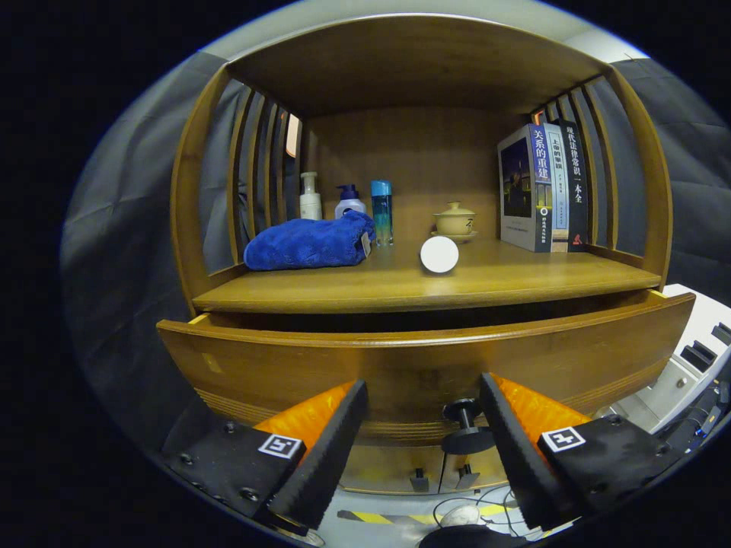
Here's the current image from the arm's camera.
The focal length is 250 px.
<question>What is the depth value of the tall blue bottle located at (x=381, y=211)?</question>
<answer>Close to 20.2 in.</answer>
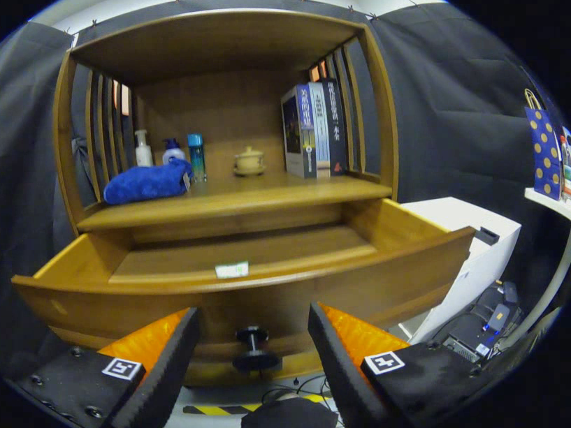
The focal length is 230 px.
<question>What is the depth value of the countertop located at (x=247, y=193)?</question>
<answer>Close to 16.7 in.</answer>
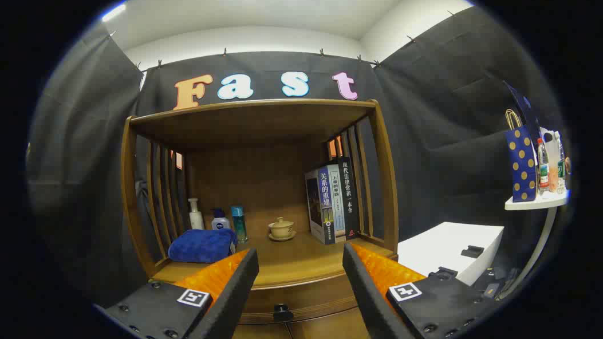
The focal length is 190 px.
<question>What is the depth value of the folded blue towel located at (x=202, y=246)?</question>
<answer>Close to 16.5 in.</answer>
